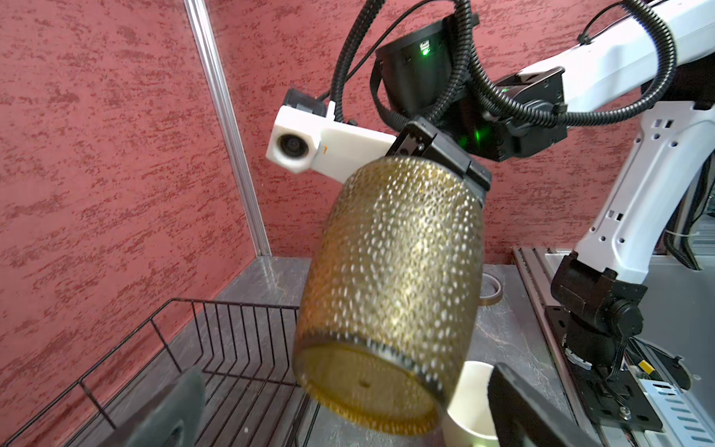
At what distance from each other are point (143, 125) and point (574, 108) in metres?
0.71

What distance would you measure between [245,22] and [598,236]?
0.81m

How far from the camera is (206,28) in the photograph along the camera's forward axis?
70.0 centimetres

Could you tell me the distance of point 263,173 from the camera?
33.24 inches

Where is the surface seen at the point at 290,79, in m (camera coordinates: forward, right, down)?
(0.713, -0.172, -0.343)

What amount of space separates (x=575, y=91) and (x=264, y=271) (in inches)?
29.15

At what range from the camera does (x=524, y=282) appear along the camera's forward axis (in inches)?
24.28

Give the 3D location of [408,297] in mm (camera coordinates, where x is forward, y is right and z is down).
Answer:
(90, 15, 21)

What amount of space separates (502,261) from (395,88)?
2.172ft

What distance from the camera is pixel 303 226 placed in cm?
88.1

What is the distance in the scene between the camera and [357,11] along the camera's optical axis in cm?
62.0

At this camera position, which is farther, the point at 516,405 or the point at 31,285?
the point at 31,285

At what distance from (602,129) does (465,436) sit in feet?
2.06

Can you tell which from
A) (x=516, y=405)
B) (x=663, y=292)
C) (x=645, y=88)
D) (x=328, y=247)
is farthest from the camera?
(x=663, y=292)

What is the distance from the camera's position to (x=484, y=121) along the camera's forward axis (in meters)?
0.24

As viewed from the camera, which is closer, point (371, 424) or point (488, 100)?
point (371, 424)

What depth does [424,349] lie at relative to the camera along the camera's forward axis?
8.6cm

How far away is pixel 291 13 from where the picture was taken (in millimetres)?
655

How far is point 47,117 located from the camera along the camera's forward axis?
42.0 centimetres

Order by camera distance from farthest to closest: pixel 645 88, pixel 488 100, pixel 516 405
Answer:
pixel 645 88
pixel 488 100
pixel 516 405

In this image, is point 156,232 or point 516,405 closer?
point 516,405

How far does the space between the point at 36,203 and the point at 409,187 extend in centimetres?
58.6

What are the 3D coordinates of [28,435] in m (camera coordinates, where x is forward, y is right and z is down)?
(0.408, -0.488, 0.294)
